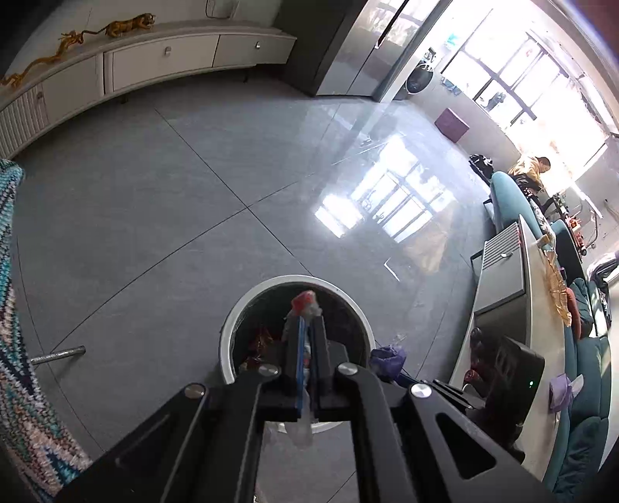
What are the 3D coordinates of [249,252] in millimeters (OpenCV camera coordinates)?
(-161, -24, 663)

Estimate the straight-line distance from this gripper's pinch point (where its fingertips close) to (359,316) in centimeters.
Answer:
27.6

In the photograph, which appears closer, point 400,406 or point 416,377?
point 400,406

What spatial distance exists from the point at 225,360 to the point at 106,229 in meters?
0.58

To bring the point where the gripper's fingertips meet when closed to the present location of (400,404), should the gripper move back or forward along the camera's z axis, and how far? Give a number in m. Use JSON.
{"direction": "back", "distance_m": 0.065}

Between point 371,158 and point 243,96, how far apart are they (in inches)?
31.95

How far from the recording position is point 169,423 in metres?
0.05

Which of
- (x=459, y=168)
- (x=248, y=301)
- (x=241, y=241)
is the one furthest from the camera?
(x=459, y=168)

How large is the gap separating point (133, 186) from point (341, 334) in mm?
762

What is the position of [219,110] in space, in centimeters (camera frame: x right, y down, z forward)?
(-42.4, -73.1, 93.6)

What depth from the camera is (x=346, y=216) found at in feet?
2.90

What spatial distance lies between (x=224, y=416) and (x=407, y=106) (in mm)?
3406

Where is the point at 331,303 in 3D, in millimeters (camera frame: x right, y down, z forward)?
(44, 73, 407)

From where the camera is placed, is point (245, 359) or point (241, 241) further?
point (241, 241)

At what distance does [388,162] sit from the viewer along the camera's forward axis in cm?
125.7

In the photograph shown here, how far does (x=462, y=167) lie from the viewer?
2.05 m

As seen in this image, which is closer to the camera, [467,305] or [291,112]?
[467,305]

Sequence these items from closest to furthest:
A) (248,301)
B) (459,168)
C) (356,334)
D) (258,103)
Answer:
(248,301) → (356,334) → (258,103) → (459,168)

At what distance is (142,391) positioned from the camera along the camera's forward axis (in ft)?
1.27

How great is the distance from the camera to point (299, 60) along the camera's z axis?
116.1 cm

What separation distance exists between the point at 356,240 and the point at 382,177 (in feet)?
1.66

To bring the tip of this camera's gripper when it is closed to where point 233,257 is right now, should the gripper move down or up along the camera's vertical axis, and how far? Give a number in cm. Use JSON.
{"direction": "up", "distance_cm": 4.3}

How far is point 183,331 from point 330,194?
0.71 m

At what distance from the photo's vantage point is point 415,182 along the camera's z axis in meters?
1.28

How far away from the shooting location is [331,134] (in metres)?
1.17

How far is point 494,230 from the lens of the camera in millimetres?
1631

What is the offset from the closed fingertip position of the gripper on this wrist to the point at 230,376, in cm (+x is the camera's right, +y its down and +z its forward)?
(-9.8, 11.5, 14.2)
